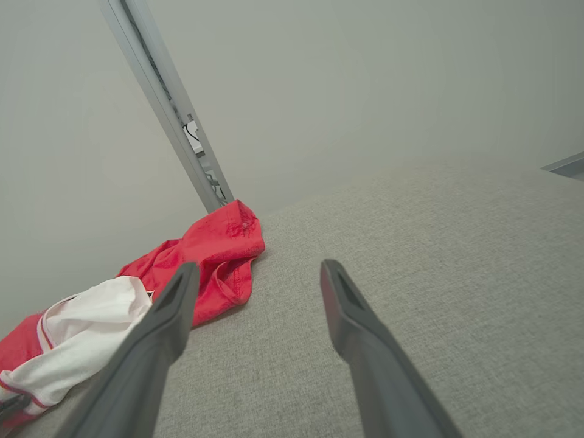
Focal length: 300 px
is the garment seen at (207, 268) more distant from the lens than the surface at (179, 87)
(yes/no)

No.

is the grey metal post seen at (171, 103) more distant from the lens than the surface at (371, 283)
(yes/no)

Yes.

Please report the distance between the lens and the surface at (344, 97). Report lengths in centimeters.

It's roughly 65.1 cm from the lens.

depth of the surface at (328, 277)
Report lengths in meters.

Somewhere near 0.099 m.

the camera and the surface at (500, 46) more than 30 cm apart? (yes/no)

Yes.

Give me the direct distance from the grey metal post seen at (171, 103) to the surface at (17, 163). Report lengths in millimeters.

Around 338 mm.

